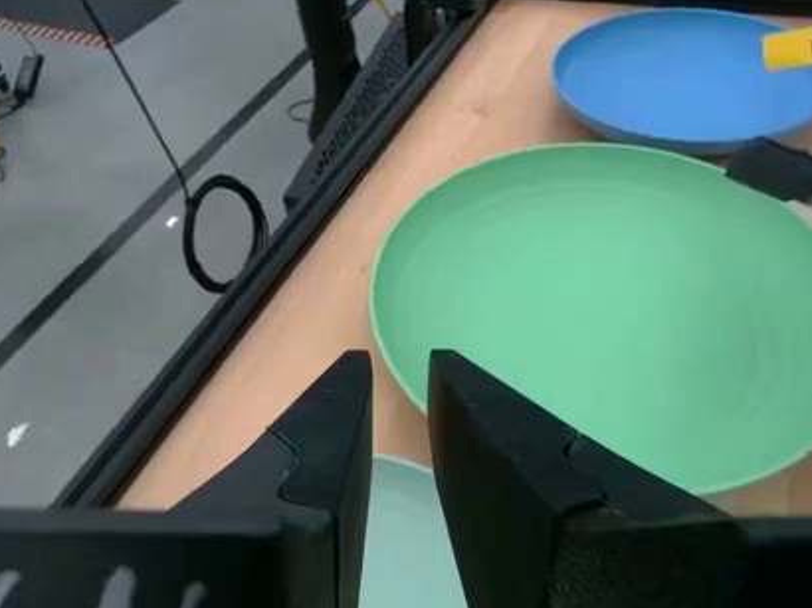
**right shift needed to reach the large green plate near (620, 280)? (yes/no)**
yes

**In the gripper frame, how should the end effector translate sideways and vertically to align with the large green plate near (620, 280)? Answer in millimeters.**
In the gripper frame, pointing the fingers straight at the large green plate near (620, 280) calls for a shift of 154 mm right and 76 mm down.

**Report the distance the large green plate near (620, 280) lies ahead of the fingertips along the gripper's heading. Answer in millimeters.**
The fingertips would draw level with the large green plate near (620, 280) after a forward move of 260 mm.

